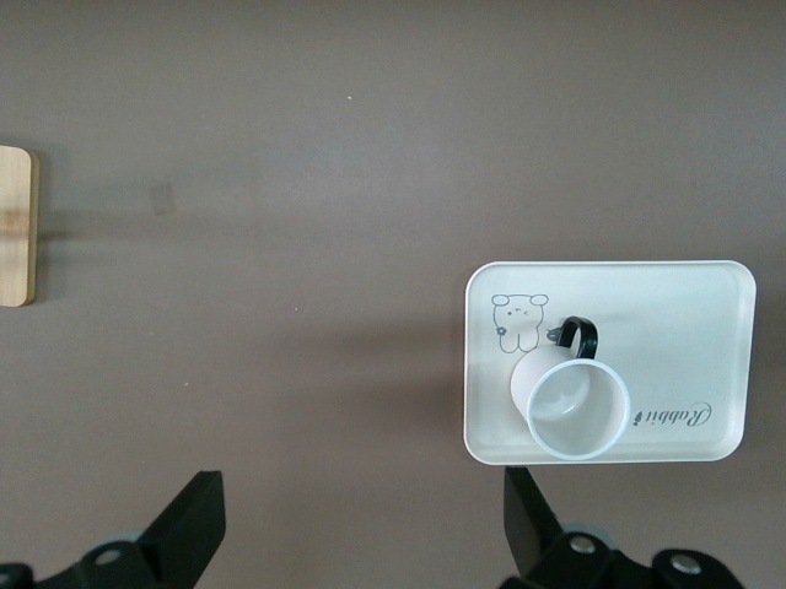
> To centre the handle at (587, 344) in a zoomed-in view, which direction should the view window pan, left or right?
right
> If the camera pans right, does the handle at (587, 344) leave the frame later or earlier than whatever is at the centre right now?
later
